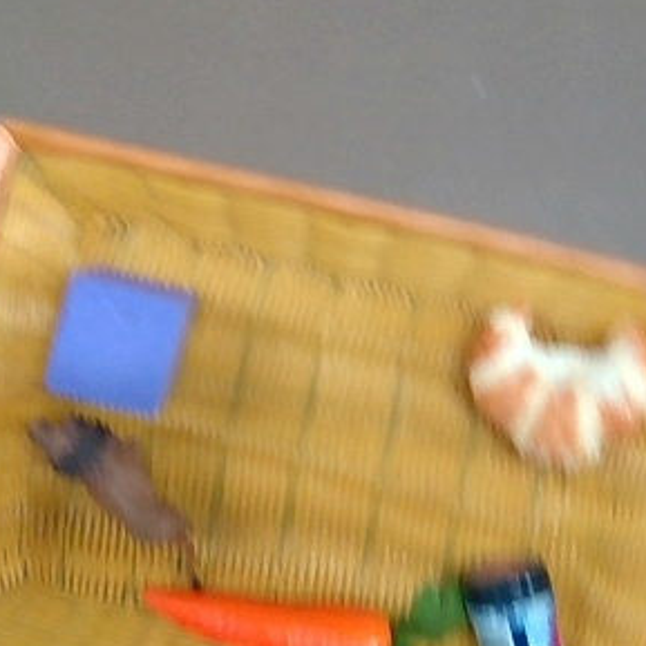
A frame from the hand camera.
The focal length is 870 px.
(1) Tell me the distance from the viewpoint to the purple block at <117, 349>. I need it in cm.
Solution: approximately 43.7 cm
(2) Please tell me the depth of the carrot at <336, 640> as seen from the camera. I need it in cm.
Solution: approximately 47.6 cm
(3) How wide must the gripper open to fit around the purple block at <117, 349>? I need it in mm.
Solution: approximately 63 mm
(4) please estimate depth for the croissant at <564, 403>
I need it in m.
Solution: approximately 0.452 m
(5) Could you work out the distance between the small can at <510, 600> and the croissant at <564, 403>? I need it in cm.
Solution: approximately 11.0 cm
